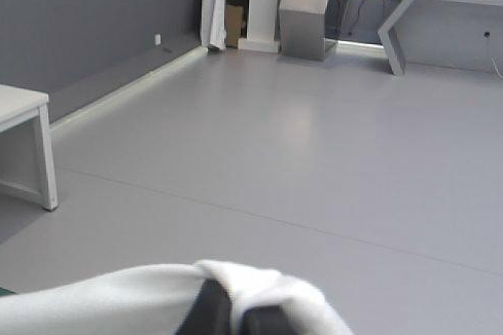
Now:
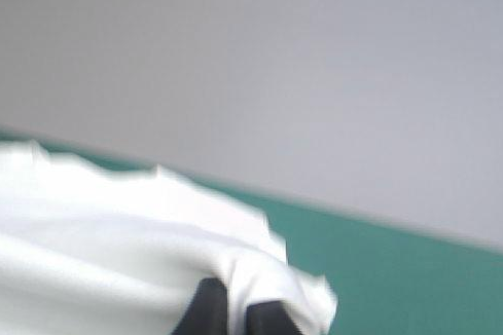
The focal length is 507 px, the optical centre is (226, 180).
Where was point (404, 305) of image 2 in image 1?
out of view
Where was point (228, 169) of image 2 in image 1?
out of view
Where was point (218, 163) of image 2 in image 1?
out of view
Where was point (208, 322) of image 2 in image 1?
on the gripper
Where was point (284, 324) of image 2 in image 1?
on the gripper
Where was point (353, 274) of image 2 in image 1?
out of view
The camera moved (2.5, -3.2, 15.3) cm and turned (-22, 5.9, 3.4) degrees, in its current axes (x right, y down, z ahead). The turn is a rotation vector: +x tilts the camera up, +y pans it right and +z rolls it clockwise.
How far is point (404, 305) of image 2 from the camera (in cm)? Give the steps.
In image 1: out of view, so can't triangulate
Depth by eye ≈ 55.0 cm
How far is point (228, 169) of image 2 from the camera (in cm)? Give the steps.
In image 1: out of view, so can't triangulate
Depth by eye ≈ 66.9 cm
